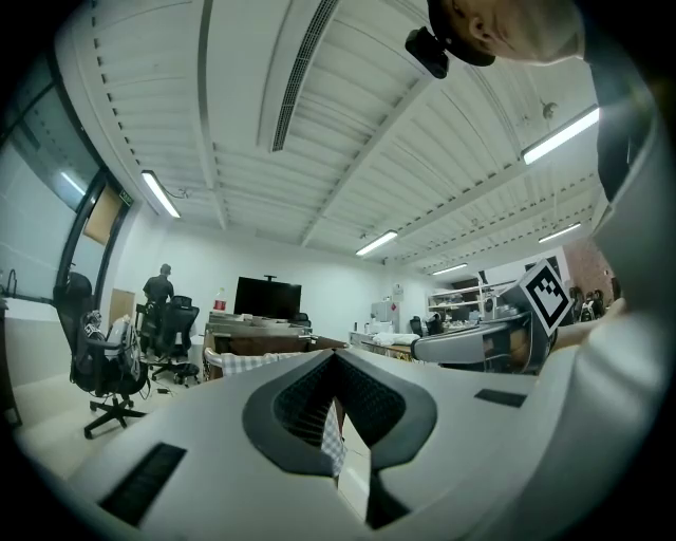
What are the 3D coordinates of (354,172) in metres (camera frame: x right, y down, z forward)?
(0.215, -1.170, 1.767)

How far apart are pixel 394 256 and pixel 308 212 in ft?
10.39

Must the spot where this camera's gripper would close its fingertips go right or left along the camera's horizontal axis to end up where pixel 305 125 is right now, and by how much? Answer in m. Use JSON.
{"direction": "left", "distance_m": 0.331}

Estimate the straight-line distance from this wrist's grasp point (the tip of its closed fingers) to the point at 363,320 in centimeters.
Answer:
428.0

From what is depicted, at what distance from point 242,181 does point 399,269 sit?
15.719 ft

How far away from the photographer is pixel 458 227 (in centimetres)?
296.0

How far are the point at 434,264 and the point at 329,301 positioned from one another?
4136 millimetres

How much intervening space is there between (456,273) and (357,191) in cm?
522.5

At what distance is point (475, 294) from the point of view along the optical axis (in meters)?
4.67

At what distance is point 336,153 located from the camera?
5.497ft

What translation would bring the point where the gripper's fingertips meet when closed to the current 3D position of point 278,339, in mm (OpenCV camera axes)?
(-241, 231, 475)

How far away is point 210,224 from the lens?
2.95 meters

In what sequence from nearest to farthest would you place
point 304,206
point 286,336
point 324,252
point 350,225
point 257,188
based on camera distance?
point 286,336, point 257,188, point 304,206, point 350,225, point 324,252

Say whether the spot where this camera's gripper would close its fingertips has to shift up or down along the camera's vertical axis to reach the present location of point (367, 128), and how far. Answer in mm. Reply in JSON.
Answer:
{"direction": "up", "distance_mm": 1528}

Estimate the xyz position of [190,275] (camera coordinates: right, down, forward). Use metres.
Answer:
(-2.946, 0.135, 2.553)

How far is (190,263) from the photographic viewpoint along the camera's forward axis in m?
2.59

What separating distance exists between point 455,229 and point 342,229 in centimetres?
256.7

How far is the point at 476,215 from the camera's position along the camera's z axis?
2.44 meters

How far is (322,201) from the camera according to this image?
256.0 centimetres

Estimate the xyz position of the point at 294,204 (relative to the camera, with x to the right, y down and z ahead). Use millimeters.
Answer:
(-747, -1127, 2637)

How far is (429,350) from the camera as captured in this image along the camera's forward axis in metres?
0.15

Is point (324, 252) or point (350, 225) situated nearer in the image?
point (350, 225)

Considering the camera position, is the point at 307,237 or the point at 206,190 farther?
the point at 307,237

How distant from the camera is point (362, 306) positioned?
418.0 cm

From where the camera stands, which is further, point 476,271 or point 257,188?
point 476,271

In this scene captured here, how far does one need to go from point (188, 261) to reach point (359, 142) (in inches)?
145.57

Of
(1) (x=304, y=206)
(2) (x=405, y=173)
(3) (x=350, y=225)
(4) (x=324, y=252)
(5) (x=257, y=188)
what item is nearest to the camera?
(2) (x=405, y=173)
